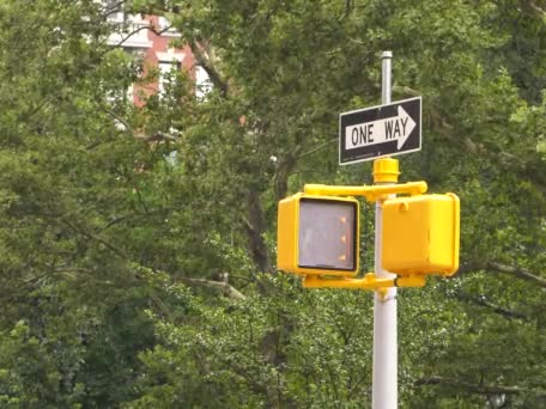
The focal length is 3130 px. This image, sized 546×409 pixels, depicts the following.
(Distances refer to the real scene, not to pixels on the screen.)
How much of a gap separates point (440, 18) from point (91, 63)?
1197cm

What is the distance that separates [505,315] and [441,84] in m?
10.4

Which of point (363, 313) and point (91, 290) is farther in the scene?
point (91, 290)

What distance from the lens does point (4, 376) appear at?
63566 mm

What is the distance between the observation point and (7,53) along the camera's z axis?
54.6 m

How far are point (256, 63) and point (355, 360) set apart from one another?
9.17 meters

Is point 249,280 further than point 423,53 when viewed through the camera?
Yes

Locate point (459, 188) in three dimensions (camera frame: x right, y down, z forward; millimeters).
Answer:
(3274, -284, 55038)

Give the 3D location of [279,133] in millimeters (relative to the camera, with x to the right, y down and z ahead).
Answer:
(108, -1171, 51420)

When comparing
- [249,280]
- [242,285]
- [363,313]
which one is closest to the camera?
[363,313]

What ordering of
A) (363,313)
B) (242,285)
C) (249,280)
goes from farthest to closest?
(242,285)
(249,280)
(363,313)

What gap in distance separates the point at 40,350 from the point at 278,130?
643 inches

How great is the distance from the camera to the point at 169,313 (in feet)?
205

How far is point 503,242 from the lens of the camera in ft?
171

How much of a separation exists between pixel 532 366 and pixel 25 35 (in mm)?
10480

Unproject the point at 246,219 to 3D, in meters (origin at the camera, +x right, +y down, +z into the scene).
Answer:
(-0.50, 0.28, 58.48)

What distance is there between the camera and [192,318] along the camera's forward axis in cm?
5842

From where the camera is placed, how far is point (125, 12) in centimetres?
5625

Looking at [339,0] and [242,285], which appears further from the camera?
[242,285]

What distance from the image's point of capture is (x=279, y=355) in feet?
164

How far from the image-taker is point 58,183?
2334 inches

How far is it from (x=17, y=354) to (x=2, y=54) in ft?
35.6

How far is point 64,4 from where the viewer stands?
54.5m
